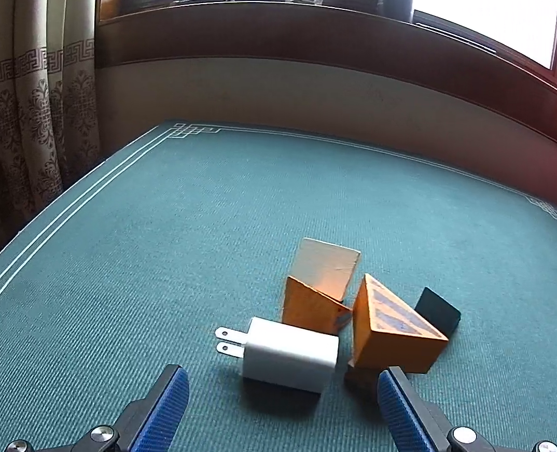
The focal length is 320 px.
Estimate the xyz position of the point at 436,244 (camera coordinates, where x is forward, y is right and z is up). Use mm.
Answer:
(276, 149, -13)

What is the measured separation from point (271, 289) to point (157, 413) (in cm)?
13.4

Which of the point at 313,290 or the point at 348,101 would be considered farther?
the point at 348,101

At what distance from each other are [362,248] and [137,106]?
55.3 centimetres

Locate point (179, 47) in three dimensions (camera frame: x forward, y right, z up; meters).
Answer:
(0.521, -0.184, 0.347)

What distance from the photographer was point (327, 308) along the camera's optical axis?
148 mm

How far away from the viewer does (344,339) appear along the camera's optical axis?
17.7cm

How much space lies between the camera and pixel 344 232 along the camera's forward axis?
273 millimetres

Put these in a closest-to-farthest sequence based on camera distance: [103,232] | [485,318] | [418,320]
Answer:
1. [418,320]
2. [485,318]
3. [103,232]

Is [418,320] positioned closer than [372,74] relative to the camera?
Yes

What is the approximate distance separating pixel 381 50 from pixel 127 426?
0.591 m

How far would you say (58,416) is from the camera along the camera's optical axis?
111mm

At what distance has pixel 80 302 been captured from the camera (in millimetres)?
178

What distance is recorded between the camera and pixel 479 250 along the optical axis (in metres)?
0.279

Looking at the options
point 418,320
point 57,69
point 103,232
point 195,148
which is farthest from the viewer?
point 57,69

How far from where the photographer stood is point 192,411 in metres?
0.130

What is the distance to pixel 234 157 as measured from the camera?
399 millimetres

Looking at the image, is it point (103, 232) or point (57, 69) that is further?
point (57, 69)

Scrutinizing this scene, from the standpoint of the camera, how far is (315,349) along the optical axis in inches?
5.30

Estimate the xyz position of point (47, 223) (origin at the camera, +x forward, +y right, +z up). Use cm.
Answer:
(25.0, -22.1, 1.3)

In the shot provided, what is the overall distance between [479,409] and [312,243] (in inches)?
5.90

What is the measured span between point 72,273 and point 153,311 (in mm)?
80

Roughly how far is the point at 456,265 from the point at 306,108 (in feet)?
1.295
